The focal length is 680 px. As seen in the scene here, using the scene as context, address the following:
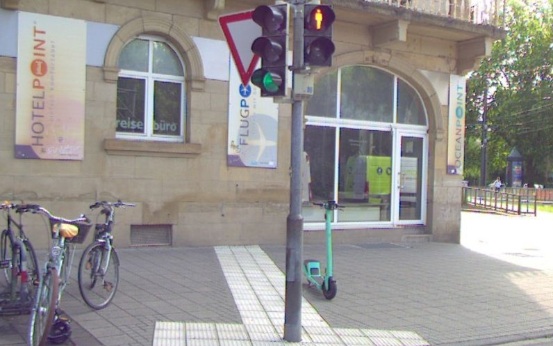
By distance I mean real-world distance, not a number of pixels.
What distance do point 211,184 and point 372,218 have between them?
4.20 meters

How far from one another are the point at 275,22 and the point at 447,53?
10.2 meters

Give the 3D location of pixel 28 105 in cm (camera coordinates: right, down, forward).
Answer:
(-393, -103, 1071)

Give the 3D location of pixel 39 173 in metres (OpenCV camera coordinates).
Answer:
(-3.81, 0.00, 10.83)

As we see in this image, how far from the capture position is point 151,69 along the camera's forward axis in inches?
477

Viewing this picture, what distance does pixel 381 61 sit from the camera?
1492 centimetres

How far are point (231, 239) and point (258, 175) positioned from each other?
4.36 ft

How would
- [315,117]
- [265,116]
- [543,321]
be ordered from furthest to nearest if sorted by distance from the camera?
[315,117] > [265,116] > [543,321]

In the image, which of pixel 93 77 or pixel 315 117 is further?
pixel 315 117

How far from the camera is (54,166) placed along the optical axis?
1096 cm

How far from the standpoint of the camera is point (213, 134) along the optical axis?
1257 cm

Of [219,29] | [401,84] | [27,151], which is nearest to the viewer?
[219,29]

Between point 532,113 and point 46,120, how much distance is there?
215 ft

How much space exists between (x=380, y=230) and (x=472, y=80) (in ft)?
212

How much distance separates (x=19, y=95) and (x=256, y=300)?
539 centimetres

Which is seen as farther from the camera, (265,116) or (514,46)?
(514,46)

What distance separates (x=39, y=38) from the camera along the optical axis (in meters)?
10.8

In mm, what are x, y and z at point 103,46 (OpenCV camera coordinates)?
(-2889, -2011, 11340)

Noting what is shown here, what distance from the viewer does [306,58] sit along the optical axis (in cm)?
625

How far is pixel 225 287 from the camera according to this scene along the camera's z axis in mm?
8299

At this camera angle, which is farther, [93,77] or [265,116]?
[265,116]

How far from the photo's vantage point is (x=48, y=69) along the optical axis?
10.9m

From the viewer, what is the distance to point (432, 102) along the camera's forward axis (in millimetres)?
15737
